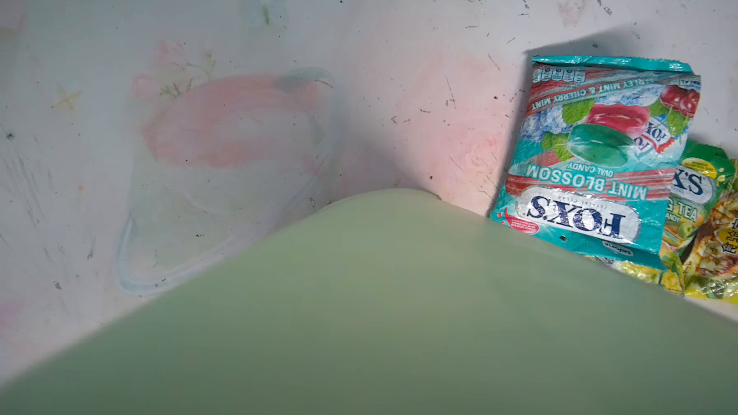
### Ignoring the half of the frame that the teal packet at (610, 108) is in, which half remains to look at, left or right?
left

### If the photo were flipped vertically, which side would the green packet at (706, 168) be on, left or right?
right

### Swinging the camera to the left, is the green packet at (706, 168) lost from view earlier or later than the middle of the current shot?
earlier

